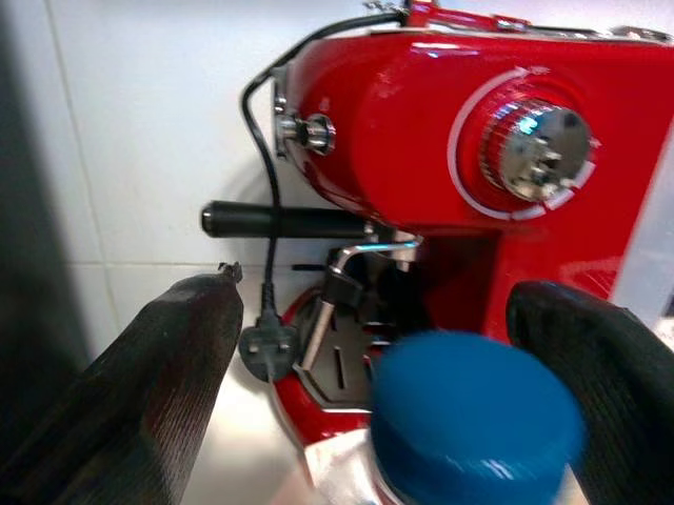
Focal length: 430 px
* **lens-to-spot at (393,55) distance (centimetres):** 17.7
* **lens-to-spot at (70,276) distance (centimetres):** 45.9
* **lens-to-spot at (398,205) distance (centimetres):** 20.0
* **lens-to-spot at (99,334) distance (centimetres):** 49.7
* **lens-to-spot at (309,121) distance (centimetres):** 20.4
